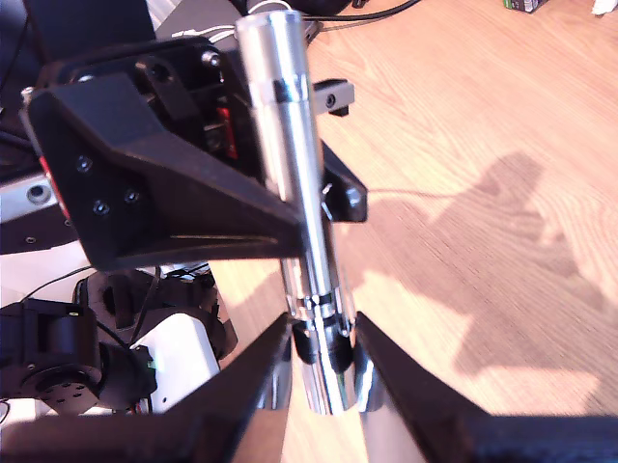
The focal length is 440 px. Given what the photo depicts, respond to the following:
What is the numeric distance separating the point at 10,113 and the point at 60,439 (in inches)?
7.39

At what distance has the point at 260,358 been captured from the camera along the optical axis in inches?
3.91

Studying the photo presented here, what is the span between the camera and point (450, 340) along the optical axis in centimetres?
35.5

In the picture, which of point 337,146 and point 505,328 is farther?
point 337,146

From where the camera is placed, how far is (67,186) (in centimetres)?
13.1

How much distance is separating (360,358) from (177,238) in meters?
0.068

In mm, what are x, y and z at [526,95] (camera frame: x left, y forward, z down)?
(-197, 410, -126)

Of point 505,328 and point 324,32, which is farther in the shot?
point 324,32

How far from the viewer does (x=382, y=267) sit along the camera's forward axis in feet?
1.336

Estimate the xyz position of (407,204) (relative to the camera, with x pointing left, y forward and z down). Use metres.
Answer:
(-0.089, 0.422, -0.026)

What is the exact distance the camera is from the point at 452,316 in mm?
362

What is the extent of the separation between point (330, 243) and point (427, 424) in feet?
0.180

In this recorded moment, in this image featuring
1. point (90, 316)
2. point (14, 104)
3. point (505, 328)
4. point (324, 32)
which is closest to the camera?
point (14, 104)

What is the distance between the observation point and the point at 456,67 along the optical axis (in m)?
0.460

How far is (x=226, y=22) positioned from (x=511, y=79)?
1.426ft

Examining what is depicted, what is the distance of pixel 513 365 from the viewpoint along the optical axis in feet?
1.076

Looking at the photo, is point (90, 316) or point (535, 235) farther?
point (90, 316)

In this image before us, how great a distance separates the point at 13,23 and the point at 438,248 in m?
0.331

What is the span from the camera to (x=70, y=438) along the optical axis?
0.175ft

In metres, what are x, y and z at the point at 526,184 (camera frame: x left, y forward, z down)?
(-0.181, 0.377, -0.040)

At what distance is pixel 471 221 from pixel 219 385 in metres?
0.339

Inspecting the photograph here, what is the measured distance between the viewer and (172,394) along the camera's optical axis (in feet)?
1.510

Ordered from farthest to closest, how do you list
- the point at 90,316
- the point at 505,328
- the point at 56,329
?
the point at 90,316
the point at 56,329
the point at 505,328
